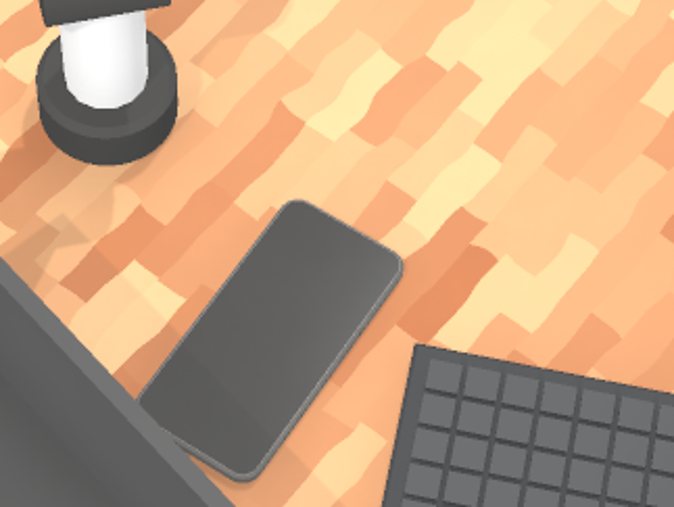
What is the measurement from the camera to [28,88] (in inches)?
48.41

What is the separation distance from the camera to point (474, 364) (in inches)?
45.20

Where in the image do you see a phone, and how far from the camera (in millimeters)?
[270,339], 1156 millimeters

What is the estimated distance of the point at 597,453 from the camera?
1124mm

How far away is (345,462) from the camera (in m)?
1.14

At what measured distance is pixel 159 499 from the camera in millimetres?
1050
